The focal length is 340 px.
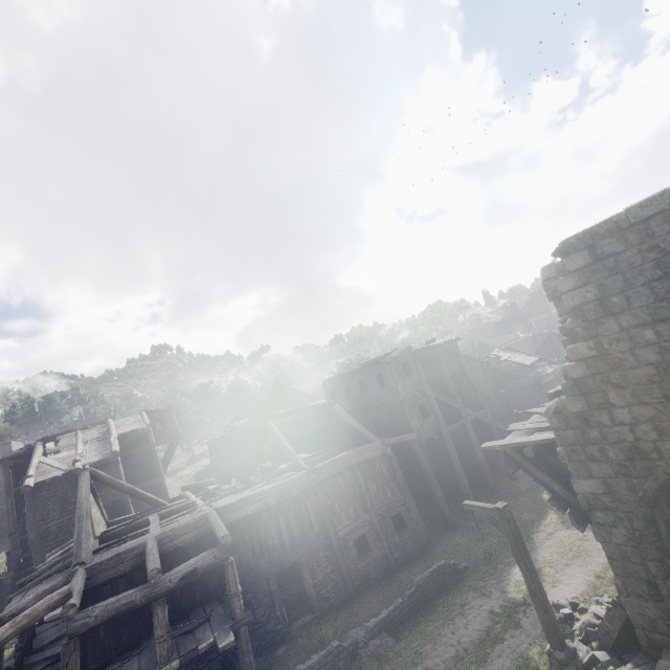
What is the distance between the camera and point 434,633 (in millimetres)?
11547

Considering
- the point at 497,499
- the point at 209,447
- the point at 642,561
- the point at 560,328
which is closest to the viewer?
the point at 642,561

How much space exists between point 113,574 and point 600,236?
1813 cm

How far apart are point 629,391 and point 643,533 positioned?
3430 millimetres

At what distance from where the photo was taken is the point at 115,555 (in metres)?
12.2

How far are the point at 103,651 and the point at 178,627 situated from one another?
309cm

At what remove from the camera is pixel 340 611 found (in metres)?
14.3

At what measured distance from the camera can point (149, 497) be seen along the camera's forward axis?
18156mm

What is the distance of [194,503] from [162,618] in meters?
7.14

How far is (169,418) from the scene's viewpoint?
30641mm

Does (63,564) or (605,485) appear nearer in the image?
(605,485)

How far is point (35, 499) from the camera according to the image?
21.2 metres

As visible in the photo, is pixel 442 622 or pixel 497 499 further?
pixel 497 499

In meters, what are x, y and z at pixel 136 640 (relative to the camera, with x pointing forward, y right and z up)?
(11.73, -6.95, -10.69)

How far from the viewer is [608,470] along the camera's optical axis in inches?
323

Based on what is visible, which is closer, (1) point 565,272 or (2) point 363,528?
(1) point 565,272

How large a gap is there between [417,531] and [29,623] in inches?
617

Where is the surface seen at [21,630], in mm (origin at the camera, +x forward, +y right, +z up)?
(9359, -8760, -8263)

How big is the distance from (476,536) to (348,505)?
706 centimetres

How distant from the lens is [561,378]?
30531mm

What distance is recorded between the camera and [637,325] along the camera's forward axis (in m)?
7.35

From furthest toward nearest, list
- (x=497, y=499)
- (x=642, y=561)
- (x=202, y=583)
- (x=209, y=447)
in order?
(x=209, y=447), (x=497, y=499), (x=202, y=583), (x=642, y=561)

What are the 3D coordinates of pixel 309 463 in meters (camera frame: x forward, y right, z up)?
(18.81, -1.44, -7.20)
